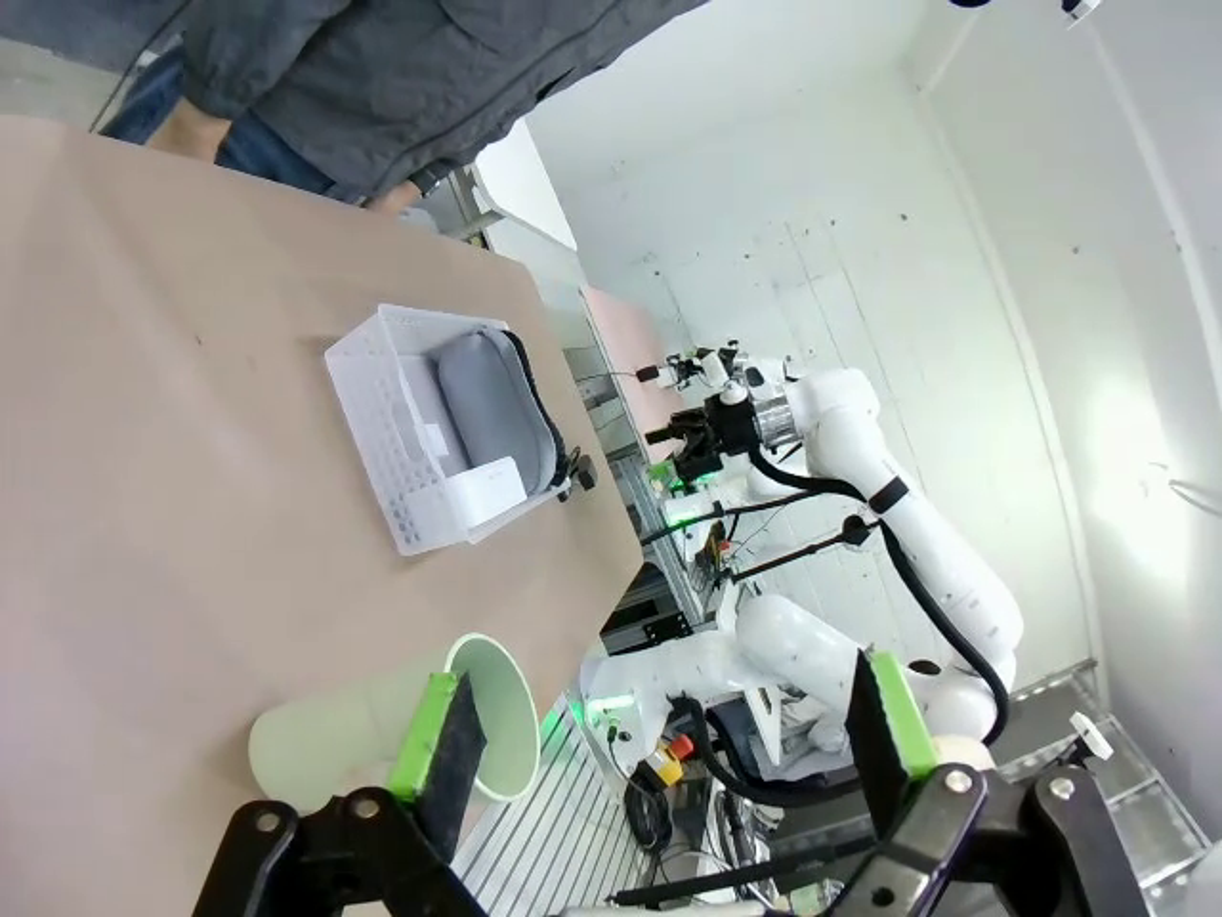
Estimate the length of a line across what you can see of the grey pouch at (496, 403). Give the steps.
True size ~ 18.6 cm
Edge pixels: (468, 335), (533, 494)
Size in pixels = sqrt((533 - 468)**2 + (494 - 335)**2) = 172 px
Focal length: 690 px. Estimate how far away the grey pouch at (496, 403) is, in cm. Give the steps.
Distance from the camera = focal length * true size / size in pixels = 690 * 18.6 / 172 = 74.6 cm
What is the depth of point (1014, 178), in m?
2.24
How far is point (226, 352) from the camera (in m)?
0.45
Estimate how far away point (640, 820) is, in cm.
109.9
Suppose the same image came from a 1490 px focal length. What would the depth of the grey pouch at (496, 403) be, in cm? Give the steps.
Distance from the camera = focal length * true size / size in pixels = 1490 * 18.6 / 172 = 161.1 cm
